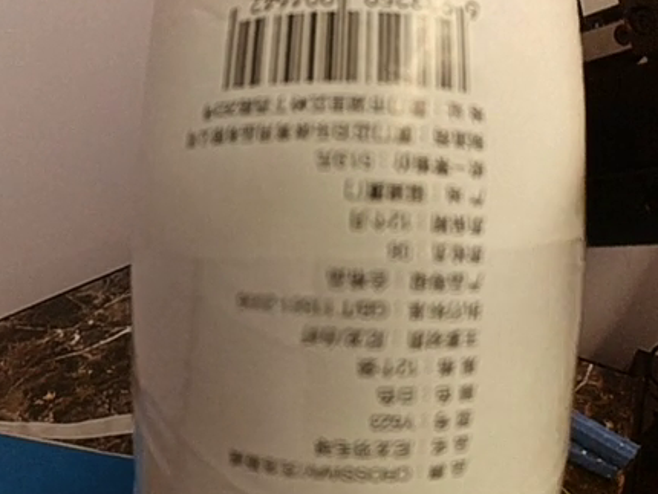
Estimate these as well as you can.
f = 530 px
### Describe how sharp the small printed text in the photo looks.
The small text is blurry and hard to read.

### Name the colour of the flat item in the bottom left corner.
Bright blue

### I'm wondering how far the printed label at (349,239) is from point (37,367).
~58.4 centimetres

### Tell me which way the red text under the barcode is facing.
The text near the barcode is dark grey or black rather than red, and it appears upside down.

